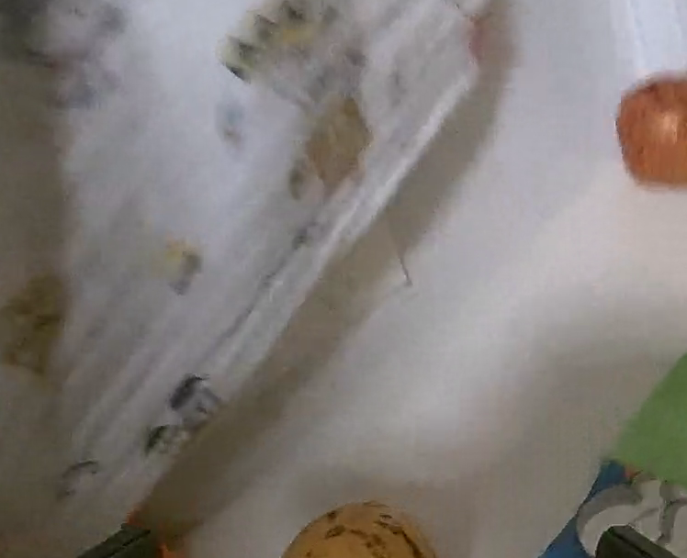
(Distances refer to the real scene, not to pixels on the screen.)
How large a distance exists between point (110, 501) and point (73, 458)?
0.077ft

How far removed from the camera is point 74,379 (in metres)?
0.22

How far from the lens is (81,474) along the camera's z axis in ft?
0.75

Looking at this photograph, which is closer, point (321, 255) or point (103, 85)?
point (103, 85)

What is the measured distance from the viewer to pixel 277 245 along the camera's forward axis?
0.24 m

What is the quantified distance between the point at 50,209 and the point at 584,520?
20.6 cm

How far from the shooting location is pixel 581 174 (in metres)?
0.38

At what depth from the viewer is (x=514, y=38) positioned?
1.101 ft

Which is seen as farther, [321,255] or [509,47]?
[509,47]

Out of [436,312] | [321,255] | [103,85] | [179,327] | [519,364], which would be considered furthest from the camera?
[436,312]

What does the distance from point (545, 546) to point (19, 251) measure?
0.644ft

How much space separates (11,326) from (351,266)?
155mm

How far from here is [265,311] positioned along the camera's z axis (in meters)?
0.25

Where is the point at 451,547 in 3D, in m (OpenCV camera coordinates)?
(0.038, 0.094, 0.227)

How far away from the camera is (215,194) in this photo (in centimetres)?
23.1

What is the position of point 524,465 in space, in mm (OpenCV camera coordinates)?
(68, 69, 244)

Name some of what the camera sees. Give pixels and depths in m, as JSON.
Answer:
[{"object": "orange-pink fruit", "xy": [672, 131], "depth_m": 0.327}]

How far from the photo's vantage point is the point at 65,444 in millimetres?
222
